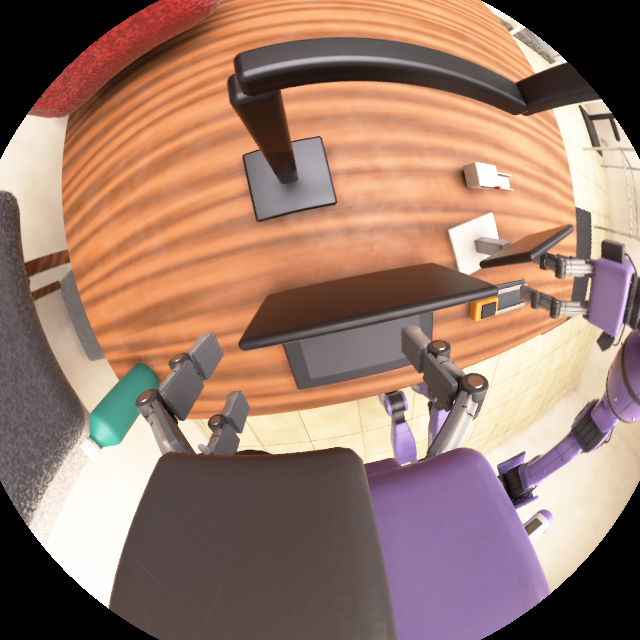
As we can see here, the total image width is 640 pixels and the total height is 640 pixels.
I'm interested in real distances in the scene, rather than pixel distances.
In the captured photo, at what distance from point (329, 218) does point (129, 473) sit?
1.501m

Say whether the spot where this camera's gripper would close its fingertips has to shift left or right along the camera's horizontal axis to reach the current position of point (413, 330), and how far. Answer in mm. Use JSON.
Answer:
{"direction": "right", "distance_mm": 67}

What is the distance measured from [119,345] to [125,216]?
11.24 inches

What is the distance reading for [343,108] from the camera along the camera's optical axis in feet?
0.687

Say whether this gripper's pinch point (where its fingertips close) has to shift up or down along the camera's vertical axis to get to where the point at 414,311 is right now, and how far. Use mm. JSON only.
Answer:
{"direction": "up", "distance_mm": 35}

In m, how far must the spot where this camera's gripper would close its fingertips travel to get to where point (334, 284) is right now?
0.143

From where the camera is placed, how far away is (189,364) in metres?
0.104

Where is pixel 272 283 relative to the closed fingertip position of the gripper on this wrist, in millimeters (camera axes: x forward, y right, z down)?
(162, -67, -82)

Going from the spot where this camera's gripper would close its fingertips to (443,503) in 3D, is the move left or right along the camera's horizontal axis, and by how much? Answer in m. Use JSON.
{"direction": "right", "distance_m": 0.026}

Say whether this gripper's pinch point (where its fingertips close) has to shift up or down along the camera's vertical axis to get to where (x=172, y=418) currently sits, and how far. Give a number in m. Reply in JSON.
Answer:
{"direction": "down", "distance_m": 0.020}

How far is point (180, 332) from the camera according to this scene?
0.337 metres

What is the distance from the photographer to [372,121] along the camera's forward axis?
21.9cm

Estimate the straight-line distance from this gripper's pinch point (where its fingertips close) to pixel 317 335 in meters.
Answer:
0.026

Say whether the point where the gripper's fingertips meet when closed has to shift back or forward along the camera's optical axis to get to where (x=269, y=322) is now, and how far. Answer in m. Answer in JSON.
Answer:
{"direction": "forward", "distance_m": 0.045}

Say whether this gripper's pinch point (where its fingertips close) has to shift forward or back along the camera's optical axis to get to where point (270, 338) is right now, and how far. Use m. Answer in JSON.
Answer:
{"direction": "forward", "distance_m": 0.020}

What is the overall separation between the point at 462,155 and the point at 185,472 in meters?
0.453

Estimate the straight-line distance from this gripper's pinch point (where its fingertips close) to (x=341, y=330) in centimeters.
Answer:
3.5

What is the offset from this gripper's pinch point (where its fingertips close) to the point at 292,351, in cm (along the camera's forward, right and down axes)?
(19.2, -4.0, 2.3)

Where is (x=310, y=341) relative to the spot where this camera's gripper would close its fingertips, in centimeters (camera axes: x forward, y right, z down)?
(18.5, -1.1, 0.6)

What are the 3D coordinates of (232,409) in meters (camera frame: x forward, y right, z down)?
(0.140, -0.064, 0.066)
